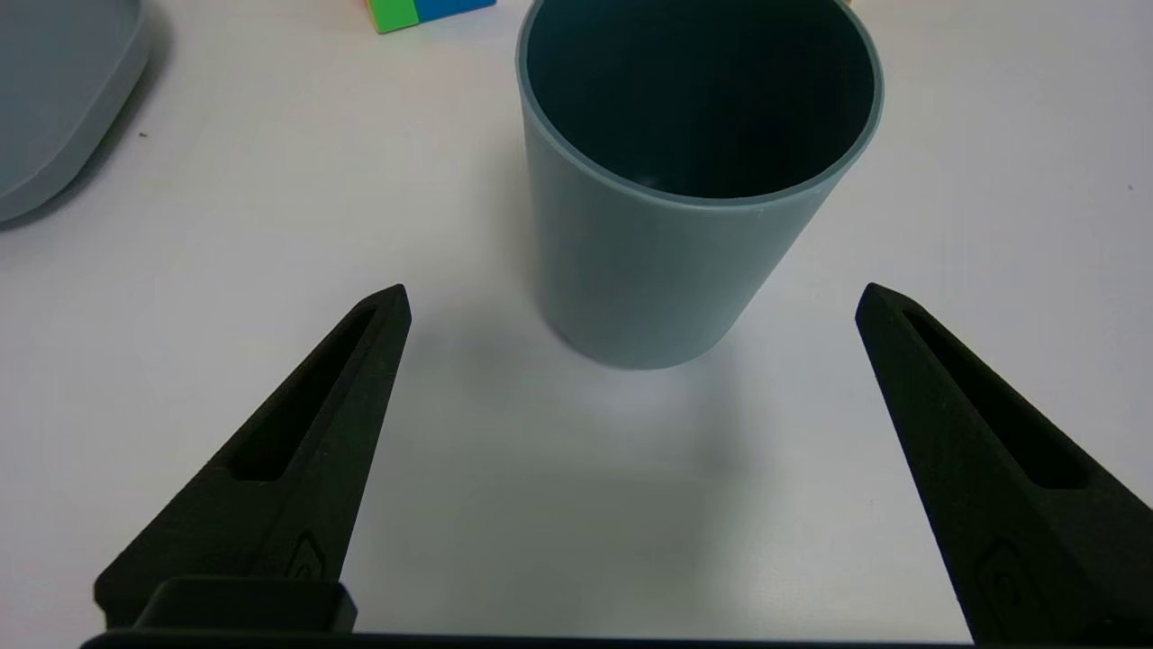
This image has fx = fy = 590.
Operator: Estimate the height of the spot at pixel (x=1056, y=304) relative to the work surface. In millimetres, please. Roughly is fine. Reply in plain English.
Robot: The spot at pixel (x=1056, y=304) is 0mm above the work surface.
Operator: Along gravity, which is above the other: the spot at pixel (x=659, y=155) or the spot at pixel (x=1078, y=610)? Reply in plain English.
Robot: Of the spot at pixel (x=659, y=155) and the spot at pixel (x=1078, y=610), the spot at pixel (x=1078, y=610) is higher.
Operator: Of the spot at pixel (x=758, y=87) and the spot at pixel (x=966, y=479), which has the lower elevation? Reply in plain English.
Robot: Of the spot at pixel (x=758, y=87) and the spot at pixel (x=966, y=479), the spot at pixel (x=758, y=87) is lower.
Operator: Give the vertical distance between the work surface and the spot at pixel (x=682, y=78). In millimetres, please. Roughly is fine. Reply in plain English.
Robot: The spot at pixel (x=682, y=78) is 68mm above the work surface.
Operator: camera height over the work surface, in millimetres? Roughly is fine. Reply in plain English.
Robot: The lens's height over the work surface is 187mm.
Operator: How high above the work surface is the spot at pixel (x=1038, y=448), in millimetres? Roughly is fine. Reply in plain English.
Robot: Measured up from the work surface, the spot at pixel (x=1038, y=448) is at 110mm.
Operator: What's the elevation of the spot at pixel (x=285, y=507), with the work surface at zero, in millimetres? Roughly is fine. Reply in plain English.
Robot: Relative to the work surface, the height of the spot at pixel (x=285, y=507) is 114mm.
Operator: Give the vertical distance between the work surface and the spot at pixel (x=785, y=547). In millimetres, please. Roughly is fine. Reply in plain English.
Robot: Relative to the work surface, the height of the spot at pixel (x=785, y=547) is 0mm.
